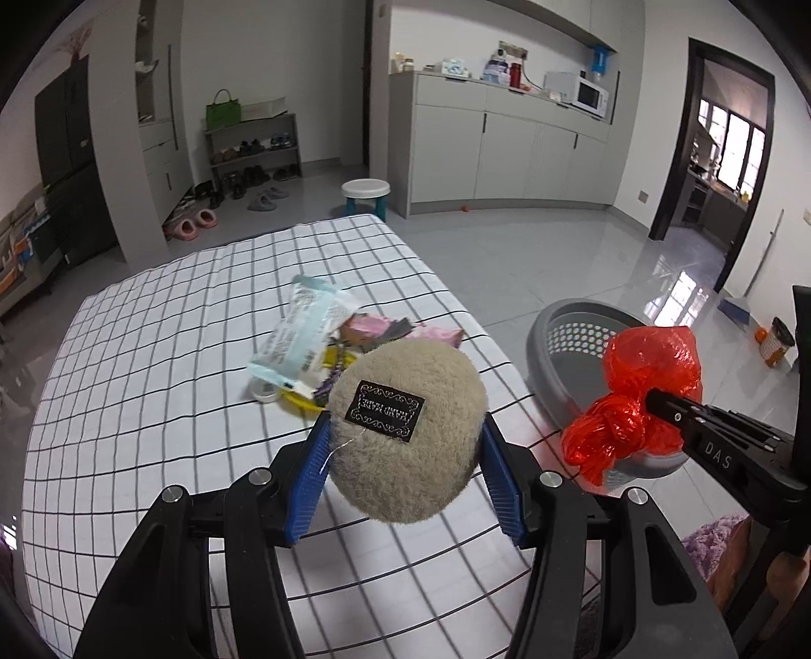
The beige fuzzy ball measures 2.1 in across.
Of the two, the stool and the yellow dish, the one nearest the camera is the yellow dish.
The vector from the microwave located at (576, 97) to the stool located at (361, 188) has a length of 63.9 in.
